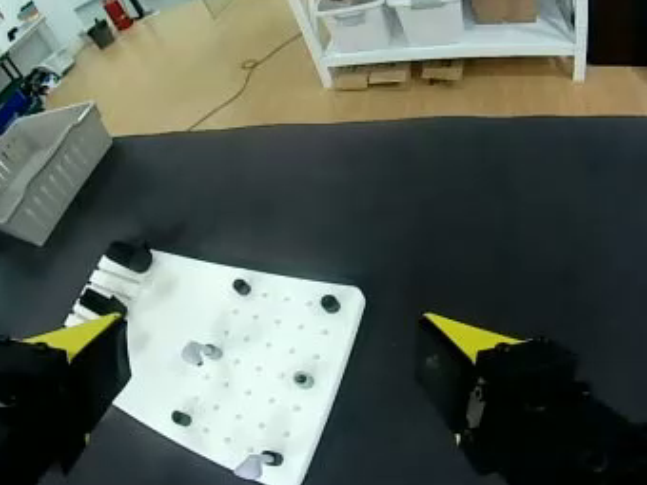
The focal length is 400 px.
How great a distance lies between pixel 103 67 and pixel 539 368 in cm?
409.2

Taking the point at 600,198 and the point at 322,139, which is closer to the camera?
the point at 600,198

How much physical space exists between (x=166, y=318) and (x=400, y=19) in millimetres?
1472

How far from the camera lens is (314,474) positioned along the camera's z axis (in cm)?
23.8

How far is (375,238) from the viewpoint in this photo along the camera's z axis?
0.330 metres

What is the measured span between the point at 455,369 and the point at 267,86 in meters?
2.092

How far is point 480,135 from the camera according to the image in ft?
1.160

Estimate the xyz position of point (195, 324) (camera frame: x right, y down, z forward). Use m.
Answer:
(-0.108, 0.072, 0.328)

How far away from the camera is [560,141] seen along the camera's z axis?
0.319m

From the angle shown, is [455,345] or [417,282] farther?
[417,282]

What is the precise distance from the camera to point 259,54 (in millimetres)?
2216

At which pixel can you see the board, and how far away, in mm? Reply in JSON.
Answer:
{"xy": [316, 394], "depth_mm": 267}

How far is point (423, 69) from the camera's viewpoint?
61.61 inches

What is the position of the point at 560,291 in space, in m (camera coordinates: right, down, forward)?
(0.170, 0.041, 0.252)

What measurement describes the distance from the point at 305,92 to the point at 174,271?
165.0 centimetres

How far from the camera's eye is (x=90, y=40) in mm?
3895

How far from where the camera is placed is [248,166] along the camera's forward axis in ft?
1.422

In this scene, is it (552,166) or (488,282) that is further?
(552,166)

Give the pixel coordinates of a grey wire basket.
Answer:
(31, 172)
